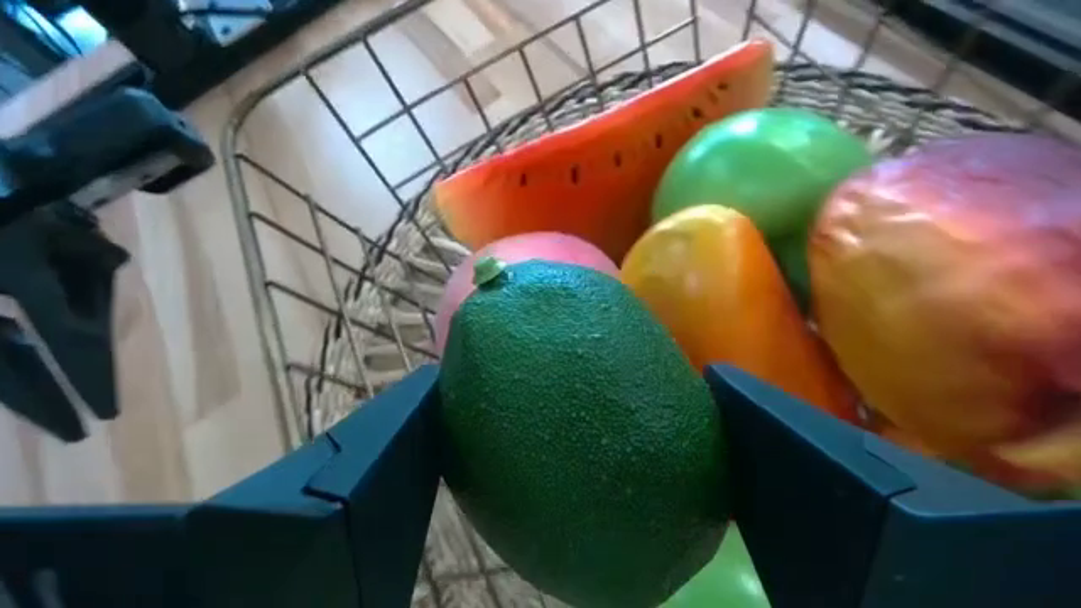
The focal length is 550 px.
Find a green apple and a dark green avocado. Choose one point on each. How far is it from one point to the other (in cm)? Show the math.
Green apple: pixel (769, 161), depth: about 18.5 cm
Dark green avocado: pixel (583, 431), depth: about 8.3 cm
Offset in the image plane: about 9.8 cm
Depth offset = 18.5 - 8.3 = 10.2 cm
Distance = sqrt(offset in the image plane^2 + depth offset^2) = sqrt(9.8^2 + 10.2^2) = 14.1 cm
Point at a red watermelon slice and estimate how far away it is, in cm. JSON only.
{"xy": [592, 144], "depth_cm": 21.6}
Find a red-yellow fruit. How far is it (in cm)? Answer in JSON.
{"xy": [961, 289], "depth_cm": 12.3}
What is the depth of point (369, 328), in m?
0.294
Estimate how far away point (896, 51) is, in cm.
28.6
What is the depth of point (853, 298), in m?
0.141
